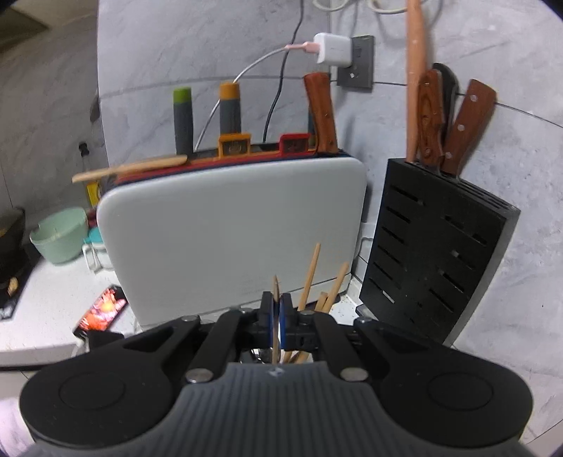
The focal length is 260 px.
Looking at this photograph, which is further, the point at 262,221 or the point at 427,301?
the point at 262,221

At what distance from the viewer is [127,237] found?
0.278m

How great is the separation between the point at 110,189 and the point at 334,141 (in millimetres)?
292

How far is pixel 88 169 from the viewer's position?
71.4 centimetres

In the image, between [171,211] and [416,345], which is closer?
[416,345]

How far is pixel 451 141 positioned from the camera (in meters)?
0.225

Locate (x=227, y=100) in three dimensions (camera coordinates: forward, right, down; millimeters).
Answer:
(297, -63, -172)

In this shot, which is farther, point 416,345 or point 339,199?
point 339,199

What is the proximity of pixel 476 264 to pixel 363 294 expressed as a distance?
0.696 ft

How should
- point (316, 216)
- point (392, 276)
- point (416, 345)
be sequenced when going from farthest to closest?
point (316, 216), point (392, 276), point (416, 345)

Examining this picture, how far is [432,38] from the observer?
0.207 metres

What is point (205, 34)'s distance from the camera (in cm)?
31.0

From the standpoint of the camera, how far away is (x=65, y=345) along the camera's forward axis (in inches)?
14.26

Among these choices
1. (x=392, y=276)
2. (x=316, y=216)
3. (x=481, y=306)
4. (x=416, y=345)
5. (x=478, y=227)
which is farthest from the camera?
(x=316, y=216)

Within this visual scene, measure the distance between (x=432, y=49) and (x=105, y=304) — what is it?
0.702m

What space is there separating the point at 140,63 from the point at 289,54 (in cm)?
24.8

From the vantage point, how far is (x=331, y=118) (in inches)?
12.36

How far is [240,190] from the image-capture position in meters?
0.316

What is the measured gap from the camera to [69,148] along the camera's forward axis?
654 mm

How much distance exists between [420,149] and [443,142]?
0.099 feet

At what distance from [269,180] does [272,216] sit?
0.166 feet

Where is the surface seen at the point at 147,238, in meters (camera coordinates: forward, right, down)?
(0.291, -0.156, 0.001)

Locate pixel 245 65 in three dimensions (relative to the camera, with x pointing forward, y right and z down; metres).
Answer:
(0.362, -0.052, -0.280)
